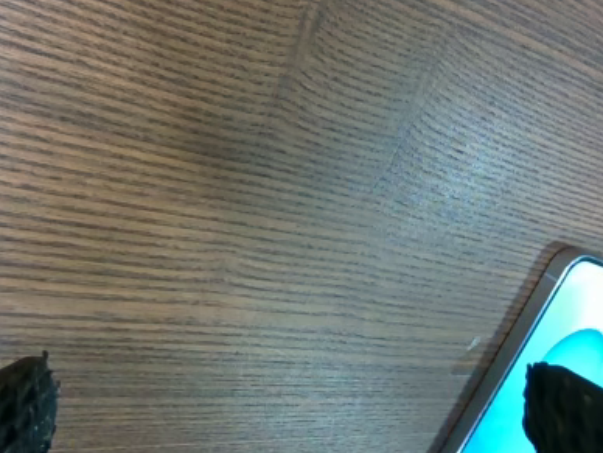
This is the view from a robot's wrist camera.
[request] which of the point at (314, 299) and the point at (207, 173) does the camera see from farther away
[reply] The point at (314, 299).
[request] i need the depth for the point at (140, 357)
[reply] 5.1 inches.
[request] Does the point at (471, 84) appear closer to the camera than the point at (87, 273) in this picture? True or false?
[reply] False.
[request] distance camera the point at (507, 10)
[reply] 5.3 inches.
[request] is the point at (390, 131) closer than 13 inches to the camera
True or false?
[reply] True.
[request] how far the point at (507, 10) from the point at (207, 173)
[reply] 3.6 inches.
